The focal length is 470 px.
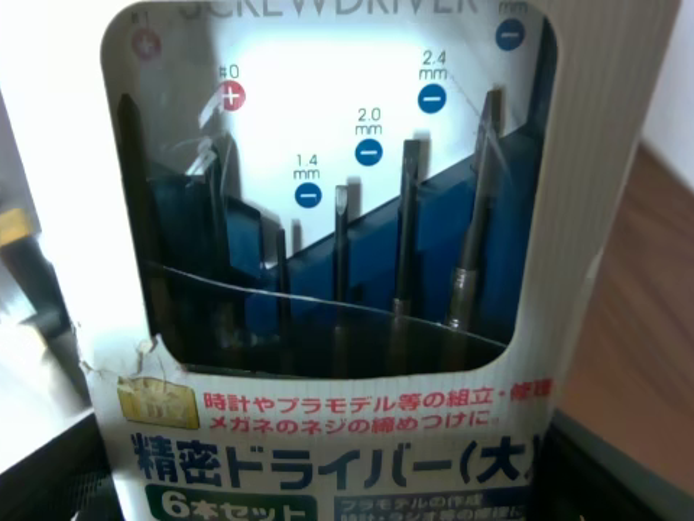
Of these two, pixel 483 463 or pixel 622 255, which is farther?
pixel 622 255

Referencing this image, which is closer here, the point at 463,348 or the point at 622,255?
the point at 463,348

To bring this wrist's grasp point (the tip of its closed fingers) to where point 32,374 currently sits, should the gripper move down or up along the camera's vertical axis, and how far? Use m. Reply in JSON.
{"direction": "down", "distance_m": 0.055}

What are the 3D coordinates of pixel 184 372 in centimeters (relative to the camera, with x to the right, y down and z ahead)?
(-2.4, 1.6, 6.6)

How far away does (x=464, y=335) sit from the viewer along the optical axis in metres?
0.07

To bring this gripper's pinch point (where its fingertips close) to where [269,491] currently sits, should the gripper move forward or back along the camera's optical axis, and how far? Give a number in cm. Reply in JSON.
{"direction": "back", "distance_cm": 2.0}

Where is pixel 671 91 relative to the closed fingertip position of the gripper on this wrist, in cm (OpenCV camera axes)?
(25.7, -16.5, 28.0)

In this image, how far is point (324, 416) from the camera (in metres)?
0.07

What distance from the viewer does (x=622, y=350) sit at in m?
0.43

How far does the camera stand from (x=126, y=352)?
0.216 feet

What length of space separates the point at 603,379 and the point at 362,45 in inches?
17.70

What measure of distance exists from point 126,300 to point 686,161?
484 mm

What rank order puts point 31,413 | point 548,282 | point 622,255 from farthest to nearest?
point 622,255 → point 31,413 → point 548,282

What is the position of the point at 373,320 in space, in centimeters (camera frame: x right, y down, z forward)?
(0.4, 0.9, 7.1)

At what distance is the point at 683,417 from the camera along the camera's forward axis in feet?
1.45

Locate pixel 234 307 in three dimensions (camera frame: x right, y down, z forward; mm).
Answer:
(-17, 7, 70)

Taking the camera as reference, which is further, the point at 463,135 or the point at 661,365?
the point at 661,365

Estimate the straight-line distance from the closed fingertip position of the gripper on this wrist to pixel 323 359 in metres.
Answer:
0.03

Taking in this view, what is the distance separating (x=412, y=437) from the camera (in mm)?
71

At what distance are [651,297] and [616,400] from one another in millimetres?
97

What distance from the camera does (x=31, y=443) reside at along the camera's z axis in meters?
0.35

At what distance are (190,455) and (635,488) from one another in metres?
0.06

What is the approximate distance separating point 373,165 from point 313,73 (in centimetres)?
1.6

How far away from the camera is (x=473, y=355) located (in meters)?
0.07

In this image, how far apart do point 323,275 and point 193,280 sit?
0.02 m

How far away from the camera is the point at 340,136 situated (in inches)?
2.73

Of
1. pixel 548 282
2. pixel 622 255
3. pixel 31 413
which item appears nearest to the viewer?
pixel 548 282
